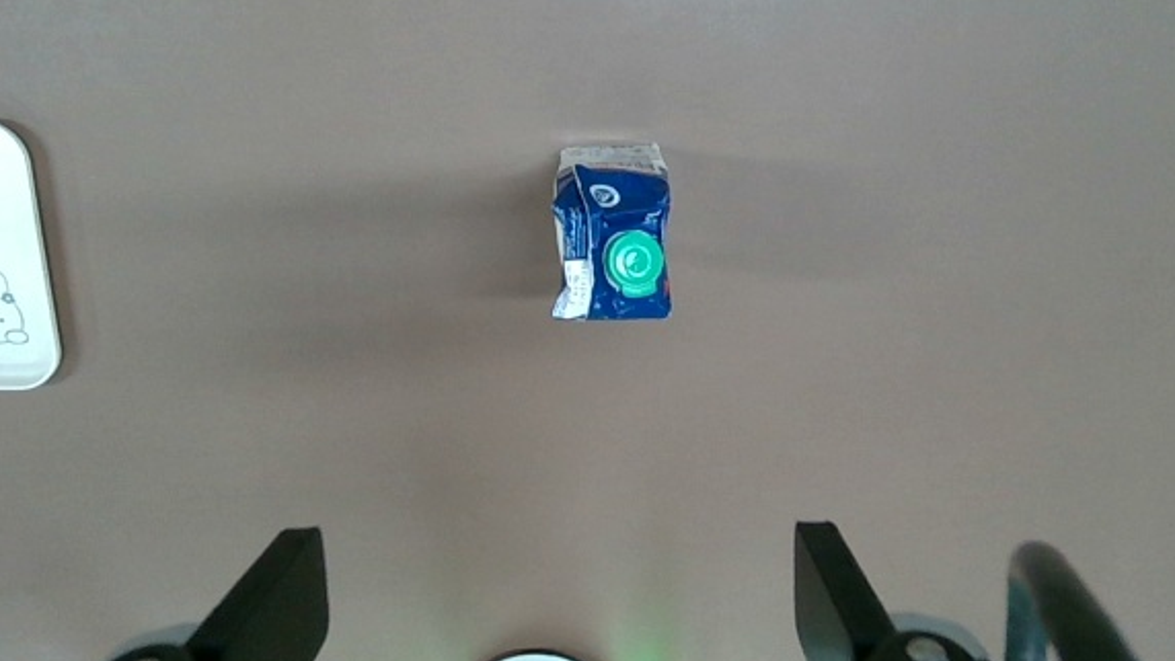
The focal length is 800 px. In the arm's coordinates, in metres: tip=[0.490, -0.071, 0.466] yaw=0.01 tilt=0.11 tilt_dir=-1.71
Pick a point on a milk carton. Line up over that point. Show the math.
Milk carton: at (613, 243)
Where the gripper would land: (595, 244)
Gap right in the image ≈ 0.009 m
Gap up in the image ≈ 0.000 m
Image right, in the arm's axes = (cos(yaw), sin(yaw)) = (cos(0.01), sin(0.01)) = (1.000, 0.010)
Image up, in the arm's axes = (-sin(yaw), cos(yaw)) = (-0.010, 1.000)
Move = gap right × image right + gap up × image up = 0.009 × (1.000, 0.010) + 0.000 × (-0.010, 1.000) = (0.009, 0.000) m
Goal = tip + move = (0.490, -0.071) + (0.009, 0.000) = (0.499, -0.071) m
Distance to move = √(0.009² + 0.000²) = 0.009 m
Lined up before the move (within 0.02 m)? 0.009 < 0.02, so yes
